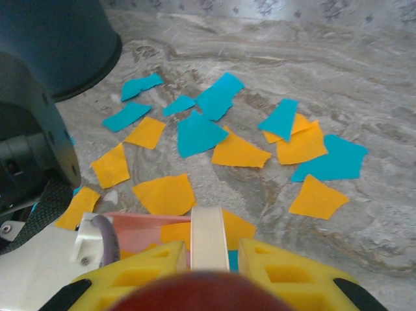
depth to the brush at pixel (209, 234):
10.0 centimeters
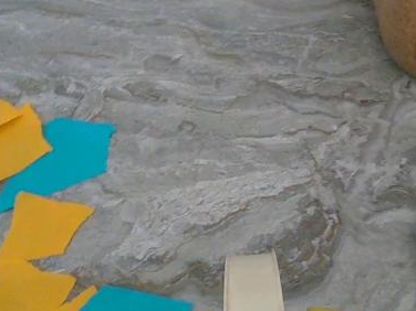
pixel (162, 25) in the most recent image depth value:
42.8 centimeters
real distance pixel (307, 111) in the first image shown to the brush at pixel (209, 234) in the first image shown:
30.5 centimeters
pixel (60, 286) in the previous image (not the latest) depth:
16.0 centimeters
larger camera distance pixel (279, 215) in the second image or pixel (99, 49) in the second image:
Pixel (99, 49) in the second image
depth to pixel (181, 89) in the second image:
38.2 centimeters
